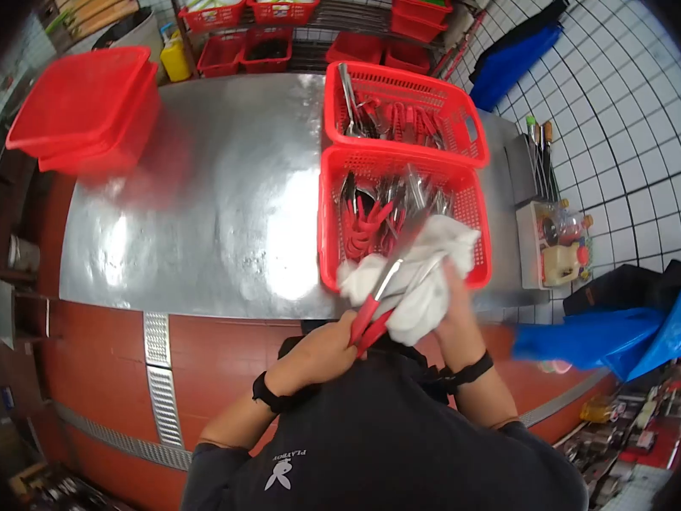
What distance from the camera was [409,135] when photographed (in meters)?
0.701

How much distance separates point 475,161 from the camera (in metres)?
0.642

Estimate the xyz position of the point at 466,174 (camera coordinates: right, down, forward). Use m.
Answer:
(0.365, -0.238, 0.673)

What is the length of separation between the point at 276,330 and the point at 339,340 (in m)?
1.091

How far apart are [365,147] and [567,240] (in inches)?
28.58

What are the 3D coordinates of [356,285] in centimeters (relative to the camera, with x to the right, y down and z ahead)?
(2.1, 4.1, 35.7)

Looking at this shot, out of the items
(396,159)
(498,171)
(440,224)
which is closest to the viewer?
(440,224)

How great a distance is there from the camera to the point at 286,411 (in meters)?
0.337

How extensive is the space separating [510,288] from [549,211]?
0.317 metres

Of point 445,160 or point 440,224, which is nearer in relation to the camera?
point 440,224

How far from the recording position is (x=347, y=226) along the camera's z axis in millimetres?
582

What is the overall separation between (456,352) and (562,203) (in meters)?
0.700

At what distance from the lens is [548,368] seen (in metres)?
1.260

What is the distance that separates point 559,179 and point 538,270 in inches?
16.92

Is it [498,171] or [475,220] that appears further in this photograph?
[498,171]

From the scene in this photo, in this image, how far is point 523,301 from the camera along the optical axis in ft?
2.490

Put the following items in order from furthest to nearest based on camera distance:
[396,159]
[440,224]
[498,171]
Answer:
[498,171] → [396,159] → [440,224]

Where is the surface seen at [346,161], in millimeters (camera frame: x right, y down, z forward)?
(15, -231, 619)

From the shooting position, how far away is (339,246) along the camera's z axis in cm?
56.4

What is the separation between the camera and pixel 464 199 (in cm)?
67.3

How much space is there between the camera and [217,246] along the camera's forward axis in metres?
0.628

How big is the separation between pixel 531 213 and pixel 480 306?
0.383 metres

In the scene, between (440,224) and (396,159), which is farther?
(396,159)
